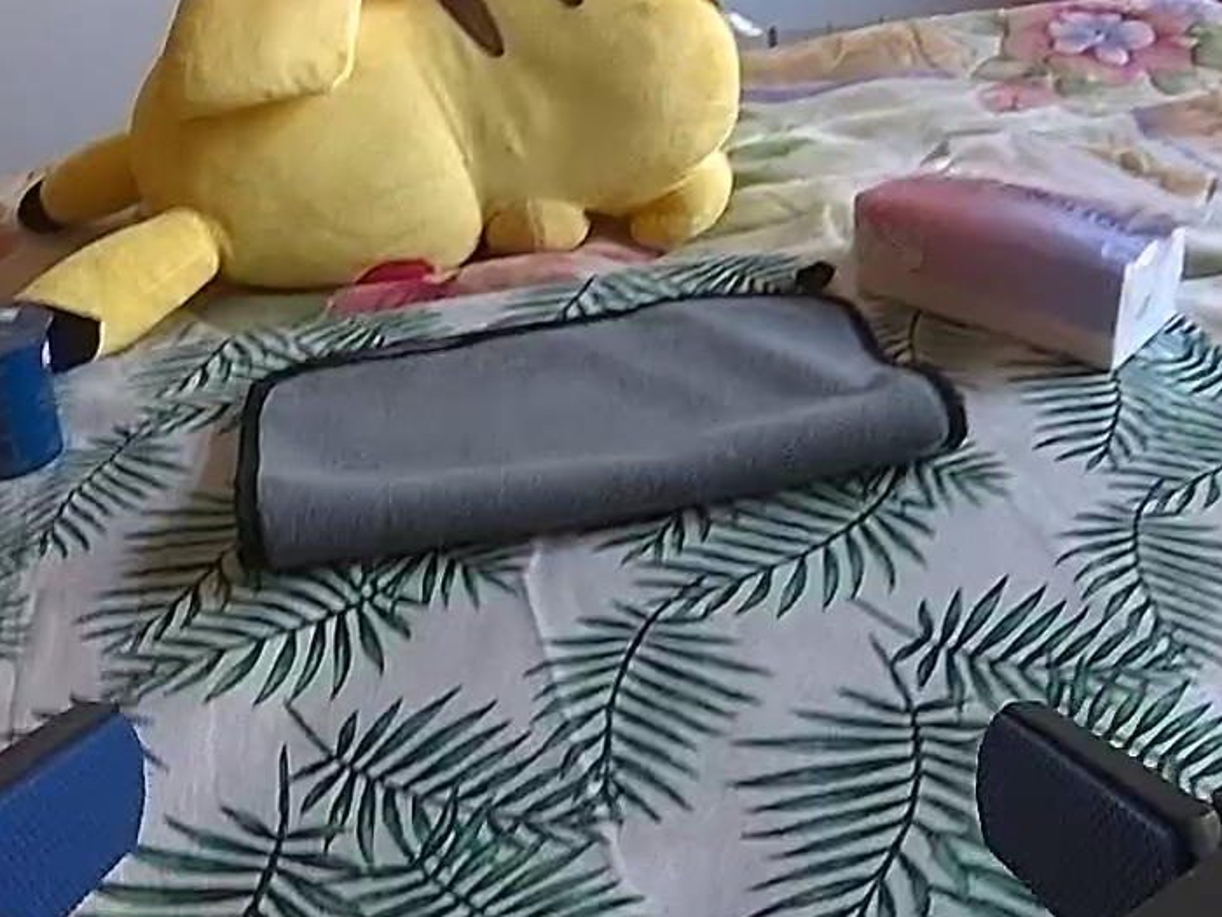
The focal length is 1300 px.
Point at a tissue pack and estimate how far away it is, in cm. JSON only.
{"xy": [1020, 264], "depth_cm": 58.0}
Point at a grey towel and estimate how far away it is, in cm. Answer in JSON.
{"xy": [583, 441], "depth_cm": 52.4}
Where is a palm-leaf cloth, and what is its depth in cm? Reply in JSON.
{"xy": [664, 725], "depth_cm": 39.2}
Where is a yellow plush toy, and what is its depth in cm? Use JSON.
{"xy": [433, 95], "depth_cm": 74.8}
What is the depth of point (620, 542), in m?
0.481
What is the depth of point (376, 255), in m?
0.748
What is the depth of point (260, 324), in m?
0.722
